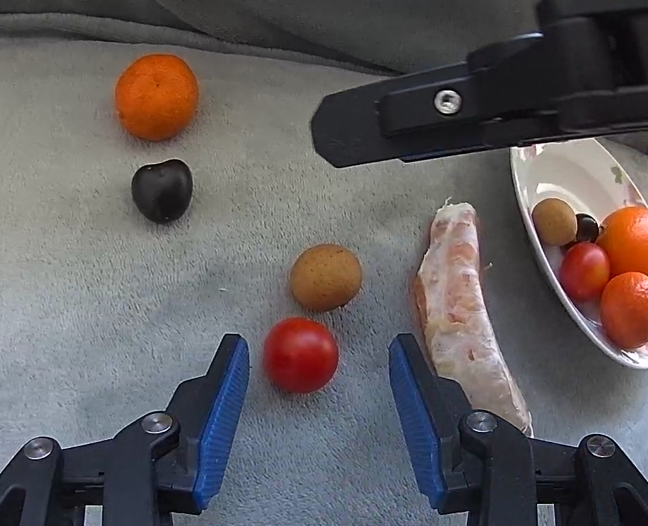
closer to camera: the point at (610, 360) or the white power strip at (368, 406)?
Not in this picture.
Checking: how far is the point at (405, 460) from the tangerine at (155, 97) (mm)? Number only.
172
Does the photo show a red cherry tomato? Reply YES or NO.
YES.
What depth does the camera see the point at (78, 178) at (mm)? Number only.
144
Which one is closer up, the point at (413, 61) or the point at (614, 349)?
point at (614, 349)
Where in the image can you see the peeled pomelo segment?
(461, 309)
